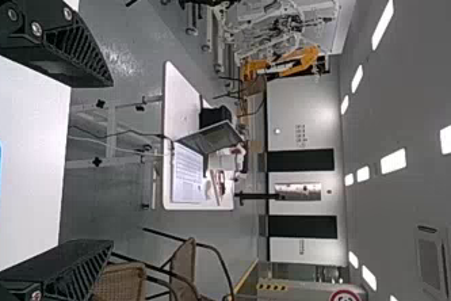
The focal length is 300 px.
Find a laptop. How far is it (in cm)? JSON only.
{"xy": [217, 137], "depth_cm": 129.0}
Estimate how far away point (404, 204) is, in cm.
437.9
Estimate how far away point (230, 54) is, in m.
5.368
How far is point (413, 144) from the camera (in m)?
3.987
